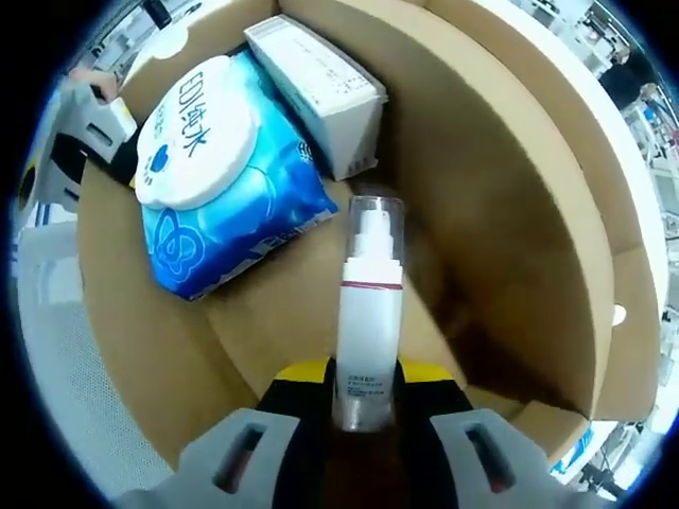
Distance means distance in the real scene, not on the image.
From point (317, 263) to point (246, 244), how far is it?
0.044 meters

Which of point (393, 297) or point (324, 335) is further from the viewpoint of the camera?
point (324, 335)

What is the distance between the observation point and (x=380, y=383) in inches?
3.71

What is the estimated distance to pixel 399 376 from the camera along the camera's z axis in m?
0.092

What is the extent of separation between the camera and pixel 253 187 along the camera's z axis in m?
0.073

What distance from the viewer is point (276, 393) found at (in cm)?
6.7

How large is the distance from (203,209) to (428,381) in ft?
0.372

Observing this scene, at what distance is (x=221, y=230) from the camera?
7.6 centimetres

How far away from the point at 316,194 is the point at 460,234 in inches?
2.40

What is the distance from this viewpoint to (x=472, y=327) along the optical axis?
4.52 inches

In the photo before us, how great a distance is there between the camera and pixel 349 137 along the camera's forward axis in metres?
0.082

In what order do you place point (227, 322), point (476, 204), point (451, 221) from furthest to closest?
point (227, 322), point (451, 221), point (476, 204)

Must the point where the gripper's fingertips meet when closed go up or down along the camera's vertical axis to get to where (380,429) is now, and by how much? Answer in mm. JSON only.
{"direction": "down", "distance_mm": 29}

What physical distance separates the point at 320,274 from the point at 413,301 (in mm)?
53

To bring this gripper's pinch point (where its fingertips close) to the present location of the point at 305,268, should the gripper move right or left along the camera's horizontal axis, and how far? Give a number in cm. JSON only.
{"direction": "left", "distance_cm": 4.0}

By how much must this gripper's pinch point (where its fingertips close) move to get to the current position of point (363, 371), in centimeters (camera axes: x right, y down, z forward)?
(-0.9, -0.3, -3.2)

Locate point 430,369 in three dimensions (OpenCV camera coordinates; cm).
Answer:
(3.2, 4.9, 8.7)

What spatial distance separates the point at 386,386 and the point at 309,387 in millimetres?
40

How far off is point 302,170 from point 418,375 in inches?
3.78

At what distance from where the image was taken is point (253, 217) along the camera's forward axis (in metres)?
0.078

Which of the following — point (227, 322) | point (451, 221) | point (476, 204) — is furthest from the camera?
point (227, 322)

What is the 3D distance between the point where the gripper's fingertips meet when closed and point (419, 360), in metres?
0.027

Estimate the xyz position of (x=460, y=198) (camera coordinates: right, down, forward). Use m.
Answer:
(0.036, -0.021, 0.070)

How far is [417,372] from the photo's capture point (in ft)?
0.278

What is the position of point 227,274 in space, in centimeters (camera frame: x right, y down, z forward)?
(-6.7, 0.7, 10.0)

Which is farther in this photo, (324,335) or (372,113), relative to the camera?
(324,335)

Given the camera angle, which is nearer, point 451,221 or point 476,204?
point 476,204
